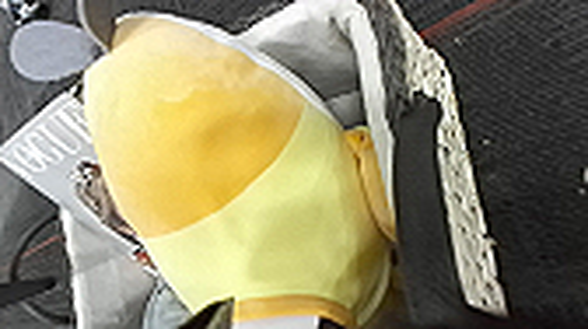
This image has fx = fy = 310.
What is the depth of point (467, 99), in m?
0.268
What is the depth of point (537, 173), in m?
0.243
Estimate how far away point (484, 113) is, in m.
0.261
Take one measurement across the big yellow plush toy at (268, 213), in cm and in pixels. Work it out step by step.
Actual size: about 20.8 cm
Edge pixels: (86, 83), (379, 292)
Size in the image = sqrt((379 - 86)^2 + (292 - 83)^2) = 360 px
